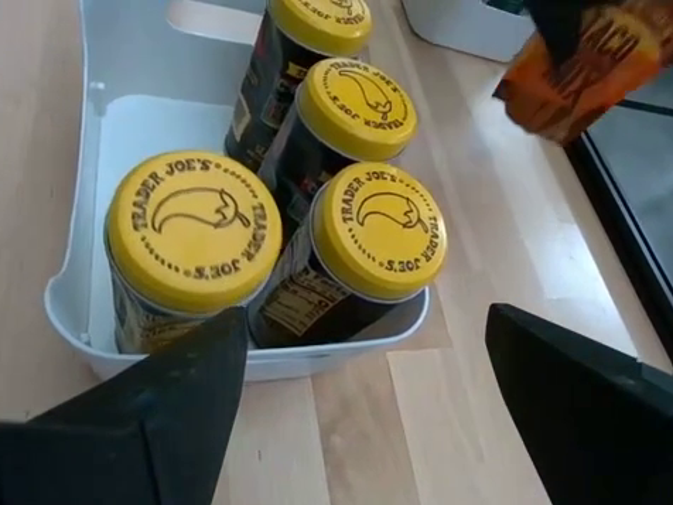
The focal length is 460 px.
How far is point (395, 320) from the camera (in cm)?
17.5
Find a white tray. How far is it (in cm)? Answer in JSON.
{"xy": [164, 68], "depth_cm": 26.8}
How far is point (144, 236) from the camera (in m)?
0.122
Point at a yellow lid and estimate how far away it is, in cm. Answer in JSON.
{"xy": [195, 224], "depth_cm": 12.9}
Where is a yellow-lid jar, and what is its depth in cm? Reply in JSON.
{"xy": [362, 259], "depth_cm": 14.5}
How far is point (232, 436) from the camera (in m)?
0.211
